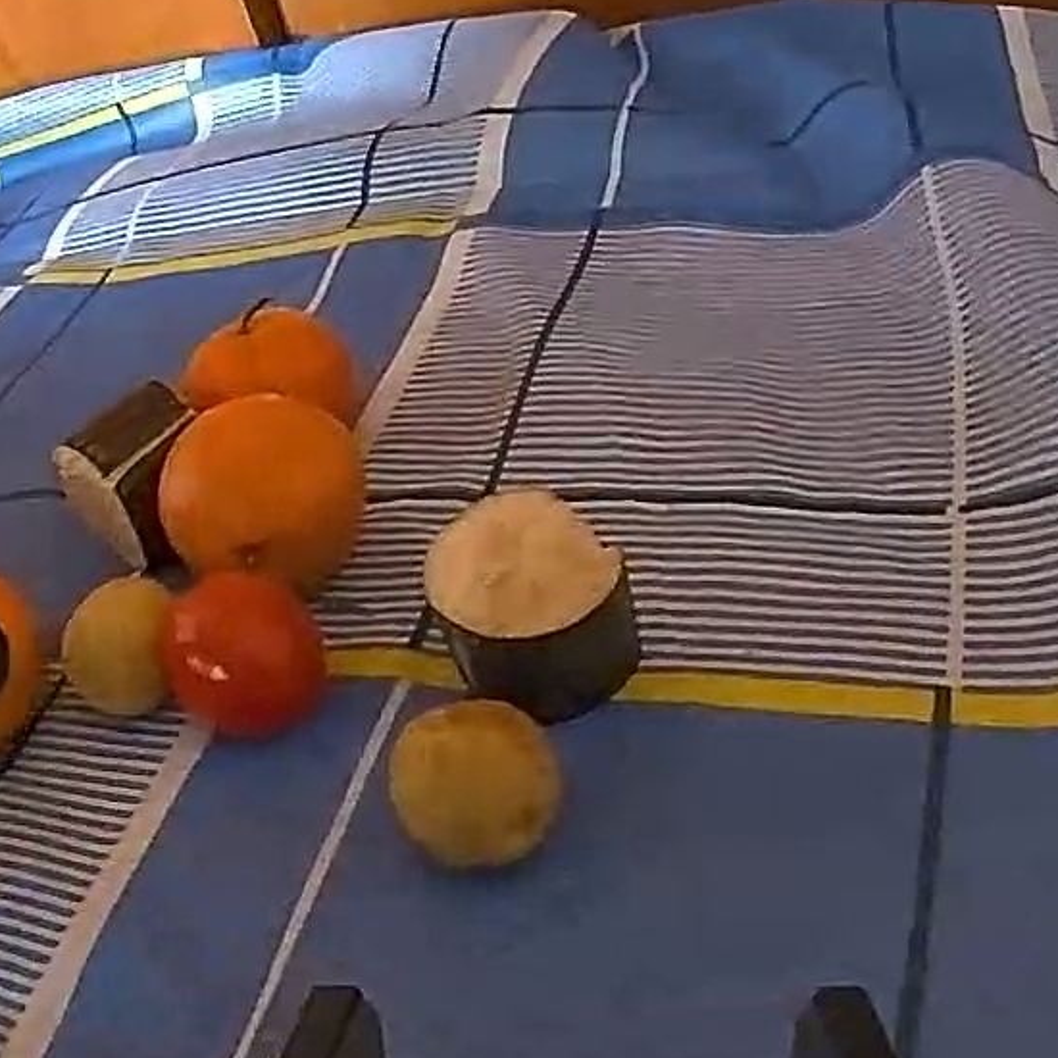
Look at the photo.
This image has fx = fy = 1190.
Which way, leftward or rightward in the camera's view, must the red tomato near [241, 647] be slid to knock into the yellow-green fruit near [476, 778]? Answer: Rightward
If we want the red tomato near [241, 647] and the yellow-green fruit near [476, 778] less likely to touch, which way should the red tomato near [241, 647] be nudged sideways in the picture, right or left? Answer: Left
